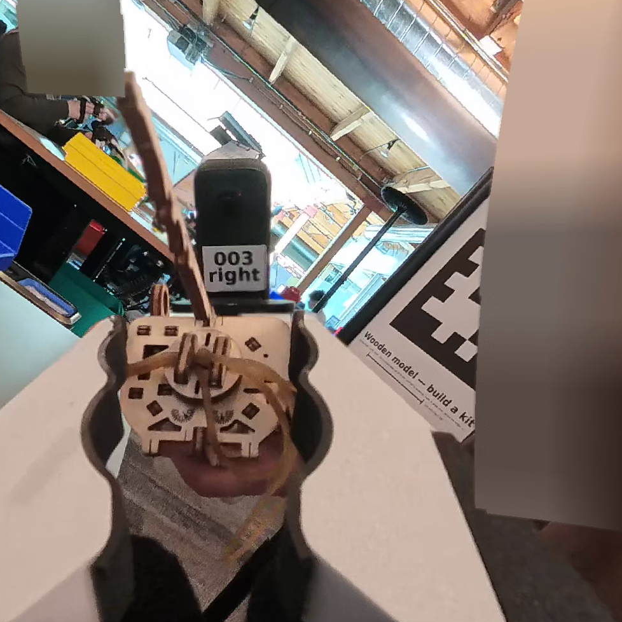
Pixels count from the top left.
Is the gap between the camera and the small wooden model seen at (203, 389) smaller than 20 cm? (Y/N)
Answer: Y.
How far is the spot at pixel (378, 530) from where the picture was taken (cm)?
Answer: Maybe 7.5 cm.
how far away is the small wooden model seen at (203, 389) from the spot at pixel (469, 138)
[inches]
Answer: Around 182.0 in.
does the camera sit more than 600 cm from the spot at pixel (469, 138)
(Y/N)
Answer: N.
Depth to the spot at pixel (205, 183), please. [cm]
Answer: About 29.9 cm.
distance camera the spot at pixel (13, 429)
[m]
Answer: Around 0.082 m.
